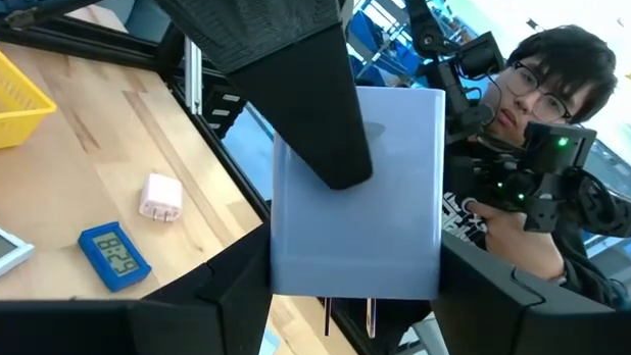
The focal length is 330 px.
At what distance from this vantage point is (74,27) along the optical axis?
1.603 ft

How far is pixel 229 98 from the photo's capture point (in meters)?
0.743

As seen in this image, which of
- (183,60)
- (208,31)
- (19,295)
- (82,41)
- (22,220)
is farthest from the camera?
(183,60)

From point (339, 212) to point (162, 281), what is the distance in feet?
1.011

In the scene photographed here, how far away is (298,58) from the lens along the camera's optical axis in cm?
7.0

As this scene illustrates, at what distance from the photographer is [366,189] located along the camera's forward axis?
0.274 ft

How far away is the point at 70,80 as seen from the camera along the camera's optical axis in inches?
17.30

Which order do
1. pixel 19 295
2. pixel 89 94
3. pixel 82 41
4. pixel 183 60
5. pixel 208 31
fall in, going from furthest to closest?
pixel 183 60 → pixel 82 41 → pixel 89 94 → pixel 19 295 → pixel 208 31

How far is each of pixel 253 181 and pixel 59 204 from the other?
0.866 ft

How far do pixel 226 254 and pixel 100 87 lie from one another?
50.2 centimetres

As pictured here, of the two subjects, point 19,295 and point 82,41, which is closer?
point 19,295

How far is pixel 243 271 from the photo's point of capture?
0.233 feet

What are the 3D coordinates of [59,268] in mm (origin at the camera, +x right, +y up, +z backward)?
(-218, -78, -279)

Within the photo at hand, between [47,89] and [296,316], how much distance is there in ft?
1.363

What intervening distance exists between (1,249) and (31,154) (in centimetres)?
12.3

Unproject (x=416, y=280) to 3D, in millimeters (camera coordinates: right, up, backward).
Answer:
(26, -26, -84)

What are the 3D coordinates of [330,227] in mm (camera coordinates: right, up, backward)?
(4, -13, -84)

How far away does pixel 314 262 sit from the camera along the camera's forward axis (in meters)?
0.084

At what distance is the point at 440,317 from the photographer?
89 millimetres

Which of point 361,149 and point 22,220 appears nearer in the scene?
point 361,149

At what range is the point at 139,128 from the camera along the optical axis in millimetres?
460

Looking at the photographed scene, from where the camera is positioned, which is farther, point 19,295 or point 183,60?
point 183,60

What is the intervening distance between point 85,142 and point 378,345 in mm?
458
